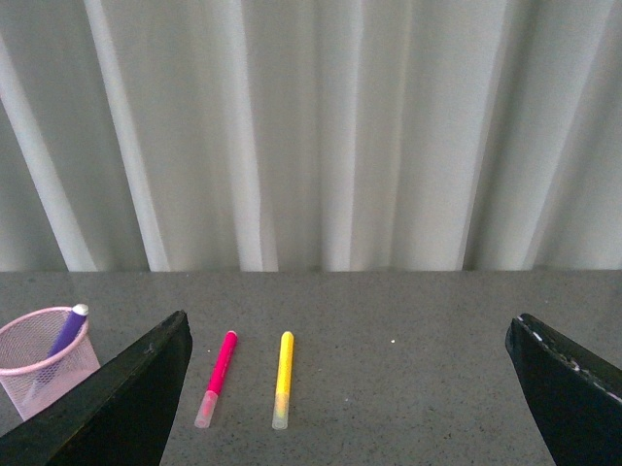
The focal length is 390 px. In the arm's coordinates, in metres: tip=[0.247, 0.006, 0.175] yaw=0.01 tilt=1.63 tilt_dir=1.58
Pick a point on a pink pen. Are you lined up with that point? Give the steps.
Pink pen: pixel (206, 410)
Going straight down, the gripper lands: below the picture
Gap right in the picture ≈ -0.127 m
Gap up in the picture ≈ 0.201 m
Picture right, in the arm's axes = (cos(yaw), sin(yaw)) = (cos(0.01), sin(0.01)) = (1.000, 0.010)
Picture up, in the arm's axes = (-sin(yaw), cos(yaw)) = (-0.010, 1.000)
Move = gap right × picture right + gap up × picture up = -0.127 × (1.000, 0.010) + 0.201 × (-0.010, 1.000) = (-0.129, 0.200) m
New position = tip + move = (0.247, 0.006) + (-0.129, 0.200) = (0.118, 0.206) m
Length of the move = √((-0.129)² + 0.200²) = 0.238 m
Lined up (within 0.02 m)? 0.238 ≥ 0.02, so no
